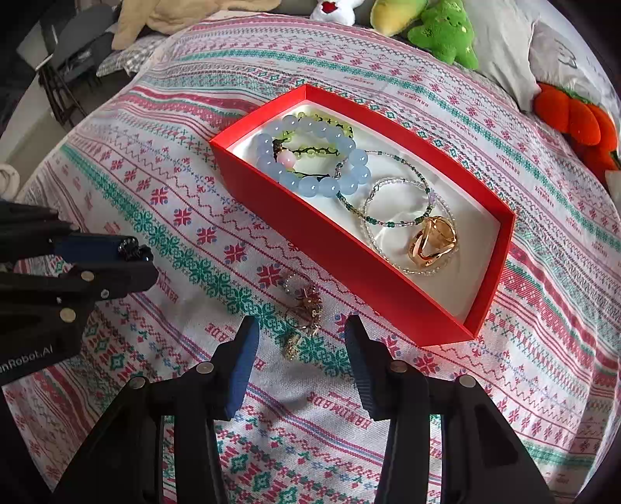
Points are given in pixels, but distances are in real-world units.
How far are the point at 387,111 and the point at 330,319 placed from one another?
0.214m

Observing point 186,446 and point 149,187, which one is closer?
point 186,446

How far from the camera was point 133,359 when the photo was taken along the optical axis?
126mm

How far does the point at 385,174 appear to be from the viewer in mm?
143

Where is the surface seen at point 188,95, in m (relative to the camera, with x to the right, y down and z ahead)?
(-0.150, -0.217, 0.228)

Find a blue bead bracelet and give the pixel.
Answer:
(310,154)

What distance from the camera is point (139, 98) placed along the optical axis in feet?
0.772

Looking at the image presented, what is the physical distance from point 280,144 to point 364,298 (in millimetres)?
116

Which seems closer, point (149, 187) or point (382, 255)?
point (382, 255)

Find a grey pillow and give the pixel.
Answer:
(504, 42)

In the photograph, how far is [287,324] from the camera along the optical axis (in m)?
0.144

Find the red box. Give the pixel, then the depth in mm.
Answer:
[310, 229], 128 mm

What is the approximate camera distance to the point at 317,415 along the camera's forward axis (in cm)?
12.0

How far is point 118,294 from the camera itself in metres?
0.083

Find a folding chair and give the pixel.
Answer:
(65,78)

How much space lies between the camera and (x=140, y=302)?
5.64 inches

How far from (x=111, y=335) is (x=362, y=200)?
201 mm

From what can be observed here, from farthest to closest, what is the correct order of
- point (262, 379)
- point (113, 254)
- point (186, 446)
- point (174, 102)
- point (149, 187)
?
point (174, 102) > point (149, 187) > point (262, 379) > point (113, 254) > point (186, 446)

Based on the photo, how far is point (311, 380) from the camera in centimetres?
12.9

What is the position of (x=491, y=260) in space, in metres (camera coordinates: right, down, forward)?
(0.115, -0.001, 0.113)

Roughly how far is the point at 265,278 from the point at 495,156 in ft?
1.002
